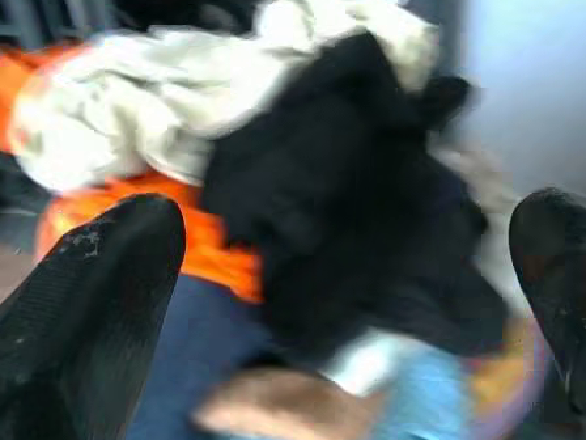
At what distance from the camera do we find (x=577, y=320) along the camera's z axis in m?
0.08

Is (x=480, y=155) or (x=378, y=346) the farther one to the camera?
(x=480, y=155)

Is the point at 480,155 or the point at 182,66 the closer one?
the point at 182,66

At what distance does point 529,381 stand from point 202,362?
0.20 meters

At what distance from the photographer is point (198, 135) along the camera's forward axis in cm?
27.1

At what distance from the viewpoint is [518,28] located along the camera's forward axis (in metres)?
0.82

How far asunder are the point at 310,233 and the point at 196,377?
9.8cm

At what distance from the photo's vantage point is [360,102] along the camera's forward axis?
0.29m

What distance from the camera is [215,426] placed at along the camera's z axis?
0.28 meters

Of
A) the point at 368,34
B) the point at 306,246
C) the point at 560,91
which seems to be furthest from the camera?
the point at 560,91

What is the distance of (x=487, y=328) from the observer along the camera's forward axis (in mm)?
300

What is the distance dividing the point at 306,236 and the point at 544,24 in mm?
751

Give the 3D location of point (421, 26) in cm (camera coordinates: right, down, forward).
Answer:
(8.1, -12.1, 32.7)

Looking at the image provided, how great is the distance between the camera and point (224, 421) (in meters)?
0.27

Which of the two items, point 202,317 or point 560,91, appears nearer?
point 202,317

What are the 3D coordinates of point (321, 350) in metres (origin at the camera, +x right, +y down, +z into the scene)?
(0.014, 0.065, 0.272)

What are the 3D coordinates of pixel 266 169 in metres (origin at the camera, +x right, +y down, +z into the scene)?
(-0.012, -0.024, 0.253)

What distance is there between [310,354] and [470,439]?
0.315 feet

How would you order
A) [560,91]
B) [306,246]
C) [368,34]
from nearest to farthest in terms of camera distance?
[306,246] < [368,34] < [560,91]

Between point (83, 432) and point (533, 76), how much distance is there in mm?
923

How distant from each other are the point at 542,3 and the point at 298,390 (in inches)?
30.12

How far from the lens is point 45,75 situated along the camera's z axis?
280 mm

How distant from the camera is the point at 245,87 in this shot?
280mm
